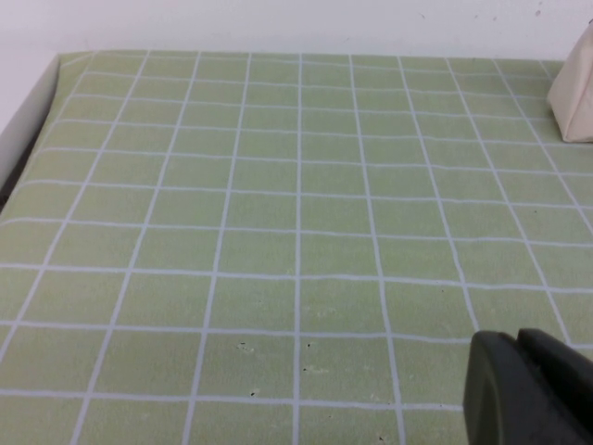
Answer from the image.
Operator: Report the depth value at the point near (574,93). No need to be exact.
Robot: Around 18 inches
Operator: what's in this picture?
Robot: a green surface with a grid of pale lines, a dark gripper finger at the bottom right and part of a pale object at the top right edge.
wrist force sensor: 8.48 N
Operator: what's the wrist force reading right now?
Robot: 8.48 N
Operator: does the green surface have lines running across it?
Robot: yes, it does
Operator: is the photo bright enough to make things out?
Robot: yes, it's evenly lit and easy to see.
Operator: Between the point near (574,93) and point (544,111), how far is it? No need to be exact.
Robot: Around 2 inches
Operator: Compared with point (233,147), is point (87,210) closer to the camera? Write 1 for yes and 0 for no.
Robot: 1
